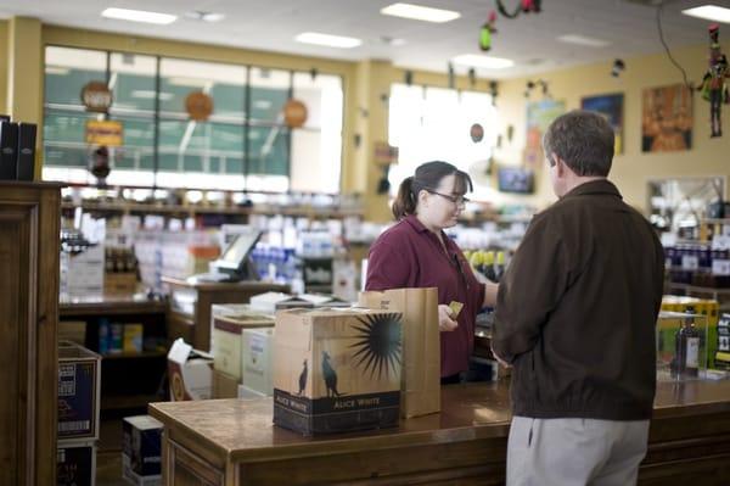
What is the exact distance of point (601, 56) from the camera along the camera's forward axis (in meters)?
14.3

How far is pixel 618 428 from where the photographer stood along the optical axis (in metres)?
2.47

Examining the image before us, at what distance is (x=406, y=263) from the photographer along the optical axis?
11.8 ft

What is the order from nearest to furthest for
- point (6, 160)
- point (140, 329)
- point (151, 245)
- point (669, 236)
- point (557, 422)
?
point (557, 422) < point (6, 160) < point (140, 329) < point (151, 245) < point (669, 236)

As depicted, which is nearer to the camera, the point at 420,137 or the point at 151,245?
the point at 151,245

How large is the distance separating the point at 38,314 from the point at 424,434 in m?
1.78

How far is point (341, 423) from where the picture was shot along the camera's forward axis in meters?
2.61

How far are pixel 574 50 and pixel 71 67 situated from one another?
24.6ft

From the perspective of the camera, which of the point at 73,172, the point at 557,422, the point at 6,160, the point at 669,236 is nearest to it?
the point at 557,422

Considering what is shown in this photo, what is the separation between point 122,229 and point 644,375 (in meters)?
7.12

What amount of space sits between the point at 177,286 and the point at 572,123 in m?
4.96

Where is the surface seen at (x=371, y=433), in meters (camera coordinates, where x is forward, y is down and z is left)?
(2.65, 0.54, -0.02)

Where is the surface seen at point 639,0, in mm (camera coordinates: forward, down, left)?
(10383, -2711, -3072)

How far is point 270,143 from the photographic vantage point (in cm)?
1572

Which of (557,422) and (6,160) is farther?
(6,160)

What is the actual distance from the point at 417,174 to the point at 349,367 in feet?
4.54

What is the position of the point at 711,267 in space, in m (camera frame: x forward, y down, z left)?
(8.90, 0.23, -3.32)

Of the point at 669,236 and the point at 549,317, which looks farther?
the point at 669,236

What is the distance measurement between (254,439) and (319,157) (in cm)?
1372

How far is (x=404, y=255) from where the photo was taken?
11.8ft

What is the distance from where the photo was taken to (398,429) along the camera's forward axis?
272 centimetres

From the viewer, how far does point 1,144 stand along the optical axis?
369 centimetres

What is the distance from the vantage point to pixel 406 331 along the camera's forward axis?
286 cm
